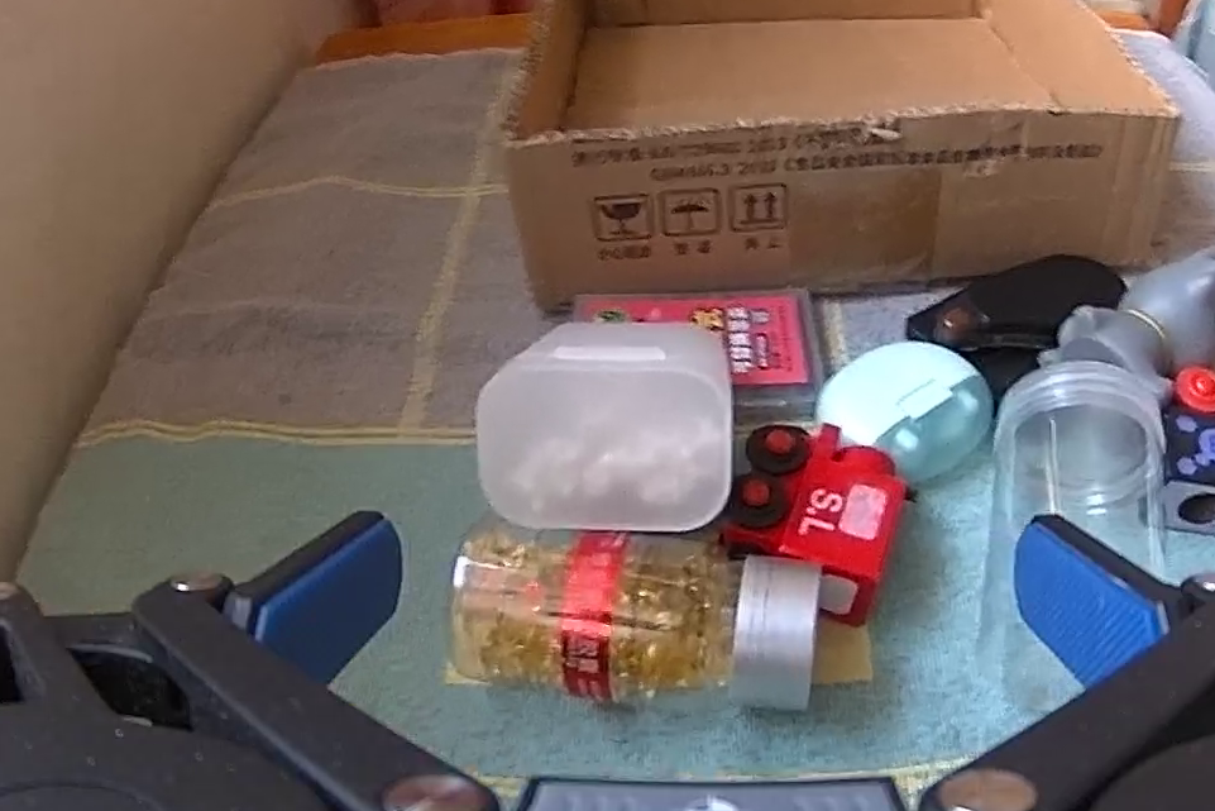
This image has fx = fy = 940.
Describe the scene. Various small items, including containers and a toy, lie on a striped or checked cloth in front of an open cardboard box. Two gripper fingers reach in from the left and right edges. A plain pale wall or surface runs along the left side.
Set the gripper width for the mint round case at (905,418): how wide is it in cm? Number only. 5.1
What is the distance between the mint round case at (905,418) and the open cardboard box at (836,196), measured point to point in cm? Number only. 8.5
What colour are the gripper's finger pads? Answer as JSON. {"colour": "blue"}
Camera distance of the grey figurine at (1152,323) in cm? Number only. 28.4
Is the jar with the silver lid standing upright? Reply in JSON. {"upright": false, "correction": "the jar is lying on its side"}
